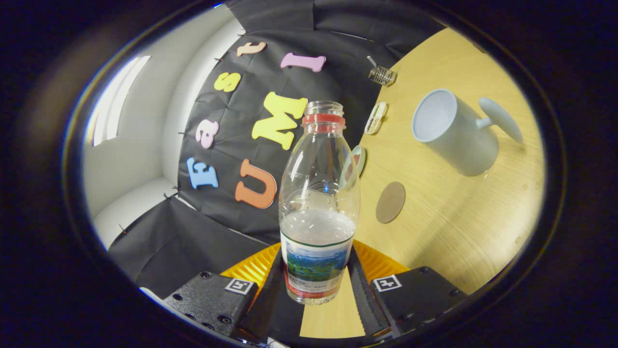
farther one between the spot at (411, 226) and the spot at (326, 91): The spot at (326, 91).
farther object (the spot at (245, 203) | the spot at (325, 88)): The spot at (245, 203).
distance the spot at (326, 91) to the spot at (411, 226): 78.5 cm.
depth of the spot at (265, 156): 86.5 cm.
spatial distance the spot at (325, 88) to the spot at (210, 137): 81.2 cm.
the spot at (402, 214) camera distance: 25.9 cm.
